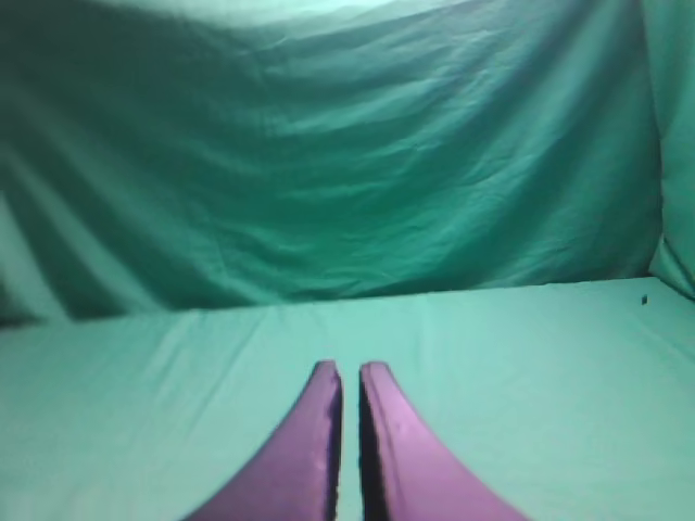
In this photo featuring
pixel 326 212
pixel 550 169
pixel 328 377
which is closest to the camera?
pixel 328 377

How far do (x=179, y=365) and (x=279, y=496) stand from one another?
0.645 metres

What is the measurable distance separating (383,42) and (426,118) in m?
0.107

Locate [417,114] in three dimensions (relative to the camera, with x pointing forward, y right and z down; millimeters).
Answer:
(685, 87, -163)

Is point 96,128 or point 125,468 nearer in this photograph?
point 125,468

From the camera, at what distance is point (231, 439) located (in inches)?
20.07

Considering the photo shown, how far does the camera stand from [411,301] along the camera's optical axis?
72.2cm

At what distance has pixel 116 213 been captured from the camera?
2.671ft

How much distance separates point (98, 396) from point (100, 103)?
0.408 metres

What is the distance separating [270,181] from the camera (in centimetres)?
75.9

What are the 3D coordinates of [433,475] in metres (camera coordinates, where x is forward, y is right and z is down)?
(0.073, 0.011, 0.032)

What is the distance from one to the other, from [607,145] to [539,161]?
0.082 meters

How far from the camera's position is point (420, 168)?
2.334ft

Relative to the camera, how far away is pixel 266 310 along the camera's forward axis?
2.539 feet

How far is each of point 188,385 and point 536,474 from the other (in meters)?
0.388

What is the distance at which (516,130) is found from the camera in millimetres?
674

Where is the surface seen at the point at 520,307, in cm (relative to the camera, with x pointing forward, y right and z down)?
(65.8, 21.0, 8.2)

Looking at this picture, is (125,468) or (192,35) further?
(192,35)

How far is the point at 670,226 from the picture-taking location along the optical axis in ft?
2.144

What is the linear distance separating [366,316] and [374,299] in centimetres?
5.8

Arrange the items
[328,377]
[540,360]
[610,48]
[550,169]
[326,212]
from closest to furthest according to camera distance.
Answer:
1. [328,377]
2. [540,360]
3. [610,48]
4. [550,169]
5. [326,212]

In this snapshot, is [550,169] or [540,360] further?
[550,169]

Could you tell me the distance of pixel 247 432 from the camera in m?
0.515
